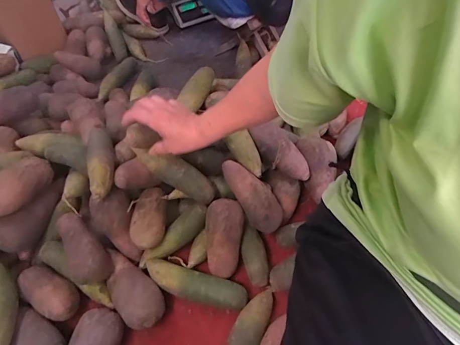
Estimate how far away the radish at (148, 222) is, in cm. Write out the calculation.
Edges: (149, 188), (145, 249)
Actual span ≈ 12.5 cm
Apparent span = sqrt((149 - 145)^2 + (249 - 188)^2) = 61 px
Focal length ≈ 330 px
Depth = focal length * actual span / apparent span = 330 * 12.5 / 61 = 67.6 cm
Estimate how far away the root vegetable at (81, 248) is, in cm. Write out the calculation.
Edges: (71, 212), (93, 283)
Actual span ≈ 14.4 cm
Apparent span = sqrt((93 - 71)^2 + (283 - 212)^2) = 74 px
Depth = focal length * actual span / apparent span = 330 * 14.4 / 74 = 64.2 cm
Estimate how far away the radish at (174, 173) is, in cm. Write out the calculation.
Edges: (133, 148), (214, 197)
Actual span ≈ 18.4 cm
Apparent span = sqrt((214 - 133)^2 + (197 - 148)^2) = 95 px
Depth = focal length * actual span / apparent span = 330 * 18.4 / 95 = 63.9 cm
